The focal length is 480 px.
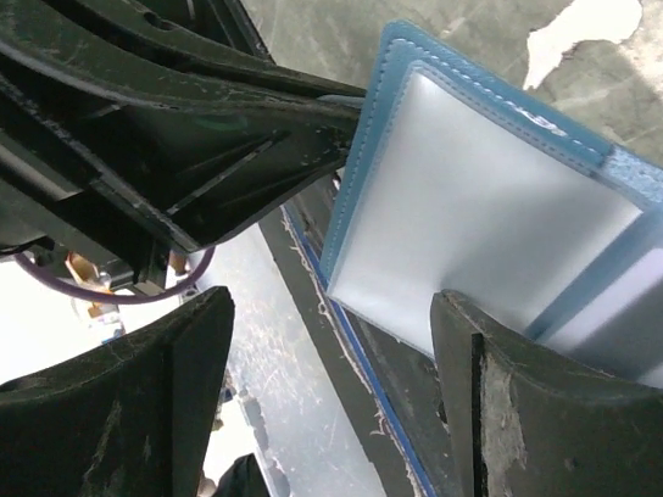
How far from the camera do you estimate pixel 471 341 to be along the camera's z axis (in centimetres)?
10.0

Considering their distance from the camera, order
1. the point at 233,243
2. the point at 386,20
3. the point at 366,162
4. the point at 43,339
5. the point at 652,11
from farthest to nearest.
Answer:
the point at 43,339
the point at 233,243
the point at 386,20
the point at 366,162
the point at 652,11

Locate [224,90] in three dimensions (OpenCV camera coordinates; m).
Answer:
(-0.032, -0.047, 0.143)

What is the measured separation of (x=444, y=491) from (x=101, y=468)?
0.184 metres

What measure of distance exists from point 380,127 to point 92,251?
0.098 meters

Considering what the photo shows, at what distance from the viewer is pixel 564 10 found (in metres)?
0.106

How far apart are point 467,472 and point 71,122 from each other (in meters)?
0.132

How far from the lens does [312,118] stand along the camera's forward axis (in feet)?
0.503

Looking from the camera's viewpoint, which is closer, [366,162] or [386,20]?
[366,162]

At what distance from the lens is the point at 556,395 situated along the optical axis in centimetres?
6.2

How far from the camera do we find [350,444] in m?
0.299

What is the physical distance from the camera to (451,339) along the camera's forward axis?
11.9 centimetres

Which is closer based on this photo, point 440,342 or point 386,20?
point 440,342

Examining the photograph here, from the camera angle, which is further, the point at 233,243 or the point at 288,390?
the point at 233,243

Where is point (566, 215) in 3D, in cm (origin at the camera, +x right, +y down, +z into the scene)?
(5.3, -0.8, 10.6)

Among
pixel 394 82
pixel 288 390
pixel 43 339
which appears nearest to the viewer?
pixel 394 82

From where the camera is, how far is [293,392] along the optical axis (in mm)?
390

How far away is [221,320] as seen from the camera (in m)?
0.136

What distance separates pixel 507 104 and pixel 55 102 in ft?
0.372

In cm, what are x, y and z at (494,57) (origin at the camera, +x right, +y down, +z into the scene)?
(4.5, -5.2, 12.8)

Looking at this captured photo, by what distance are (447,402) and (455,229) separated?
0.046m

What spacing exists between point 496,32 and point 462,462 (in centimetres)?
10.9

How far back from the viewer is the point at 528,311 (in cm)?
12.9
